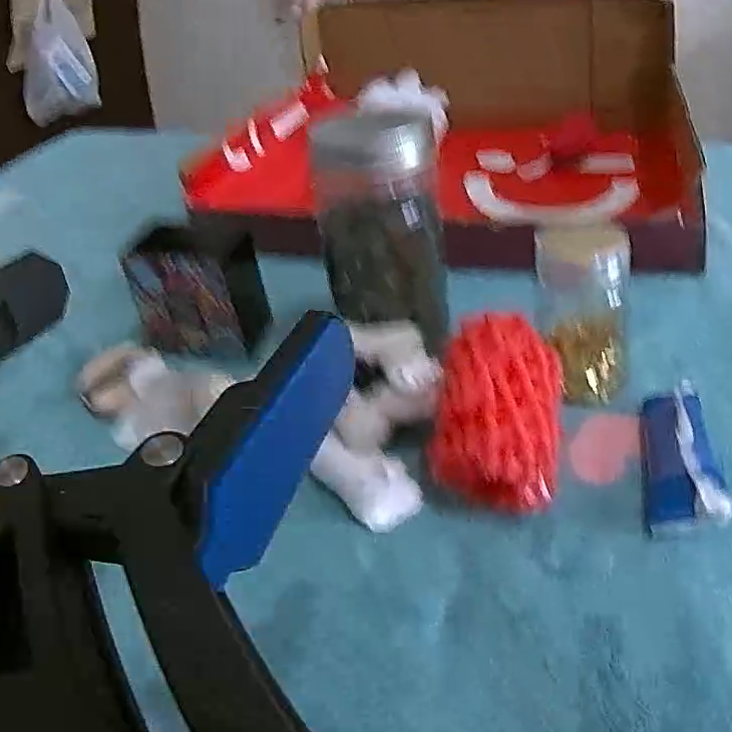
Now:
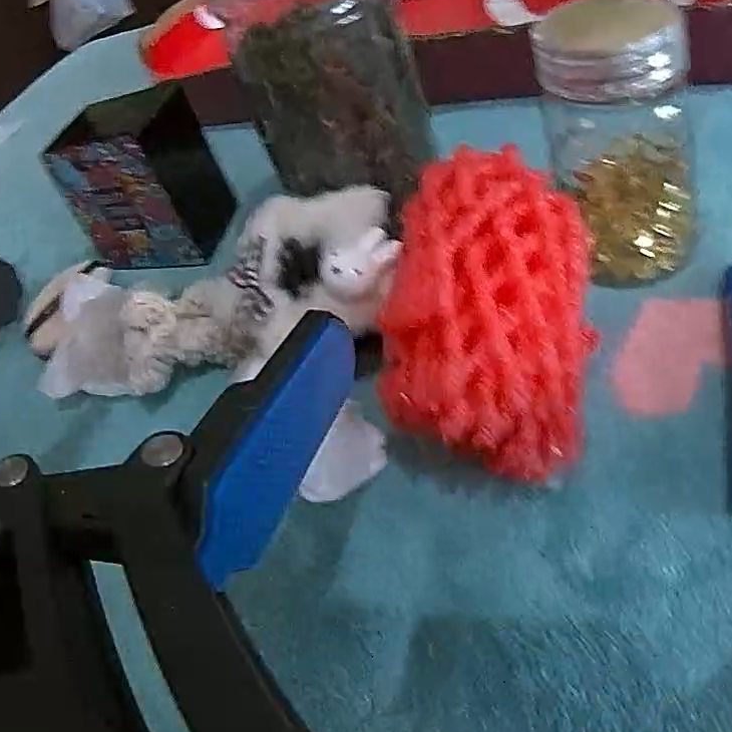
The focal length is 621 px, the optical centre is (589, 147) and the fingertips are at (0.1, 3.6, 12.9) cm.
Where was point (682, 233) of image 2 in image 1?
[616, 376]
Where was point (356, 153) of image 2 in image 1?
[403, 298]
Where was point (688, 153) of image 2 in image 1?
[623, 323]
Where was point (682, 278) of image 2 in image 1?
[614, 403]
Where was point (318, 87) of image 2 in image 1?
[384, 253]
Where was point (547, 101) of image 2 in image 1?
[540, 286]
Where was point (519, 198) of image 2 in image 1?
[526, 344]
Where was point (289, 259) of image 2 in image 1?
[356, 366]
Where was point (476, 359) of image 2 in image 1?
[504, 434]
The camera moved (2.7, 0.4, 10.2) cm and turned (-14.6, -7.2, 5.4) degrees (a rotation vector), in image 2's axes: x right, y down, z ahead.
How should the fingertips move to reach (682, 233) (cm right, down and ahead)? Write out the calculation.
In image 1: (616, 376)
Lens distortion: too large to triangulate
Depth ≈ 18.6 cm
Right of the camera = (x - centre x) × depth / focal length = (682 - 589) × 18.6 / 621 = 2.8 cm
Down from the camera = (y - centre y) × depth / focal length = (233 - 147) × 18.6 / 621 = 2.6 cm
Offset = (right, down, depth) - fingertips = (2.8, 2.6, 18.6) - (0.1, 3.6, 12.9) = (2.7, -1.0, 5.7) cm
Between the fingers? no
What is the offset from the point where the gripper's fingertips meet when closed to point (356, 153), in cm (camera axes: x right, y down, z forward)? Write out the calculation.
In image 1: (403, 298)
Lens distortion: small
Without the rotation = (403, 298) rotated by (14.6, 7.2, -5.4) degrees = (497, 147)
Disparity in x = 497 - 356 = 141 px
Pixels from centre = 497 - 589 = -92 px
Depth = (focal length × move right - pixels from centre × move ahead) / disparity = (621 × 2.7 - (-92) × 10.2) / 141 = (1676.7 - (-938.4)) / 141 = 2615.1 / 141 = 18.5 cm
Right of the camera ≈ -7.3 cm
Down from the camera ≈ 0.2 cm
Offset = (right, down, depth) - fingertips = (-7.3, 0.2, 18.5) - (0.1, 3.6, 12.9) = (-7.4, -3.4, 5.6) cm
Between the fingers? no
